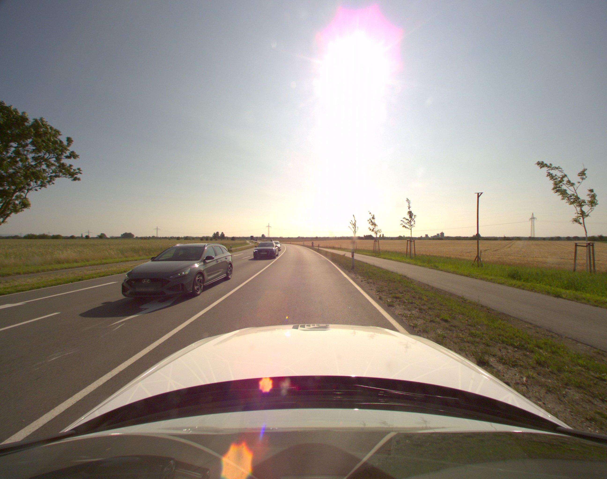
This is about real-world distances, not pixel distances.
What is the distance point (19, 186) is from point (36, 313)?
1366 centimetres

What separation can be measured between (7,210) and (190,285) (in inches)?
654

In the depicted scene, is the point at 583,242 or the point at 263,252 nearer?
the point at 583,242

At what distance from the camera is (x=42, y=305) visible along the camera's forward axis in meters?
5.79

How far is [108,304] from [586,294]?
13.4 m

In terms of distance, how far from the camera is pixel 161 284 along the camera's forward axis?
19.4 ft

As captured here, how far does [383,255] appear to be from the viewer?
2552cm

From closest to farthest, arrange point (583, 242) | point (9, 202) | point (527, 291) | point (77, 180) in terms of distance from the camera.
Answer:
point (527, 291), point (583, 242), point (9, 202), point (77, 180)

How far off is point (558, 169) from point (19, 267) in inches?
1268

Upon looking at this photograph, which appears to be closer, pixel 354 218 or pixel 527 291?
pixel 527 291

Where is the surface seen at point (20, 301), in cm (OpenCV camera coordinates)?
(-778, 171, 616)

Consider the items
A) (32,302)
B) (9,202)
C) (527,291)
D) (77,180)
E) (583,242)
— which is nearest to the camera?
(32,302)

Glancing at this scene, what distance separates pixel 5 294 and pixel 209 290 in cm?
689

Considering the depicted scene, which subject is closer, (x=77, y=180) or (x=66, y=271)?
(x=66, y=271)

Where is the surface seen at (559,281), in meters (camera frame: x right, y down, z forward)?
(9.01, 1.53, 8.14)

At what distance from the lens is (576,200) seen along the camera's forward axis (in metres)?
11.6

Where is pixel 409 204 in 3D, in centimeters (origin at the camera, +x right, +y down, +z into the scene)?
(954, -314, 2134)

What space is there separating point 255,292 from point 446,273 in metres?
9.54

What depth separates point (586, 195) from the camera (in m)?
11.6

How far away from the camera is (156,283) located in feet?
19.3

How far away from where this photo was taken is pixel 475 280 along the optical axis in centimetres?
940

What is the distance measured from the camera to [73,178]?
16.6 meters

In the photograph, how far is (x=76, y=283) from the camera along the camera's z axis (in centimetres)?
923
